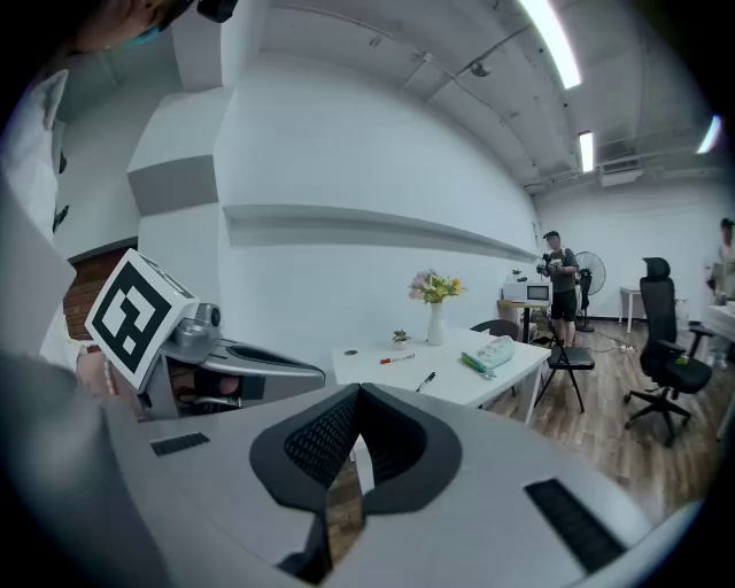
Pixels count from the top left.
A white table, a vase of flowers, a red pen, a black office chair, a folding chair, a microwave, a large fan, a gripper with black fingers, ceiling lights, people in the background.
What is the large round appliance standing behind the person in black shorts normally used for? It is used to blow air around a room to keep people cool.
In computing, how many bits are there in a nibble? Four bits
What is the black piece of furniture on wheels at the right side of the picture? An office swivel chair
How far back from the lens is the red pen near x=391, y=361, in m? 0.65 m.
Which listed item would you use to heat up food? Microwave
